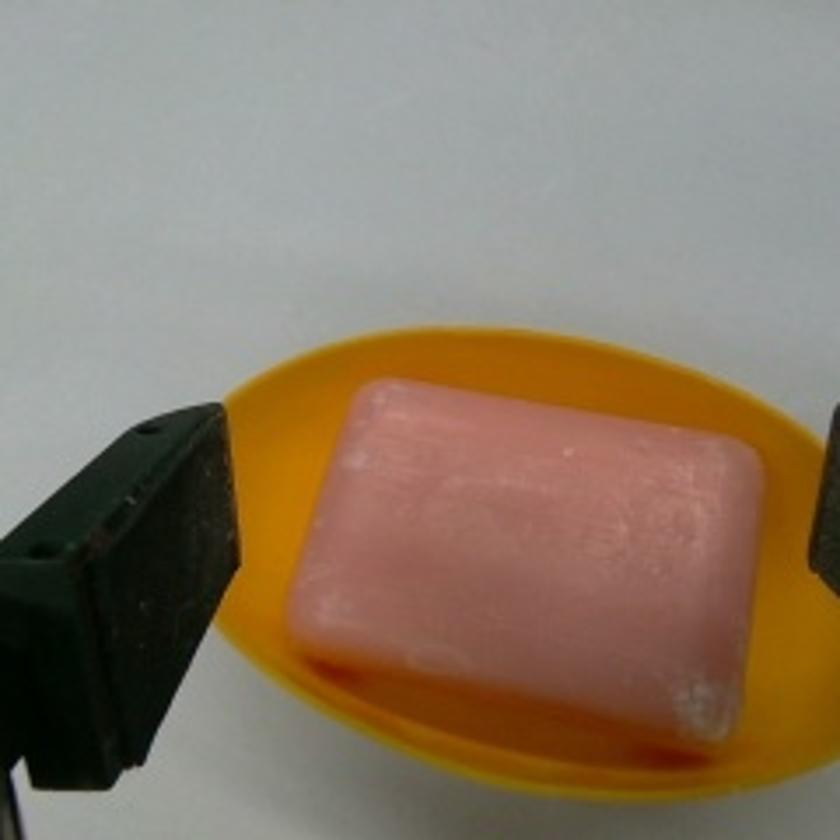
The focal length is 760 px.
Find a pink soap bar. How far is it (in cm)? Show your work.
Pixel: (526, 568)
Edge pixels: (313, 523), (751, 599)
Apparent size = sqrt((751 - 313)^2 + (599 - 523)^2) = 445 px
Physical size ≈ 7.4 cm
Distance = focal length * physical size / apparent size = 760 * 7.4 / 445 = 12.6 cm
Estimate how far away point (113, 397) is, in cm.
21.4
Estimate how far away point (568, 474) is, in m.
0.131
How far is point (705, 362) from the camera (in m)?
0.200
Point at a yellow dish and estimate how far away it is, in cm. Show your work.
Pixel: (824, 687)
Edge pixels: (558, 791), (573, 337)
Apparent size = sqrt((573 - 558)^2 + (791 - 337)^2) = 454 px
Physical size ≈ 7.7 cm
Distance = focal length * physical size / apparent size = 760 * 7.7 / 454 = 12.9 cm
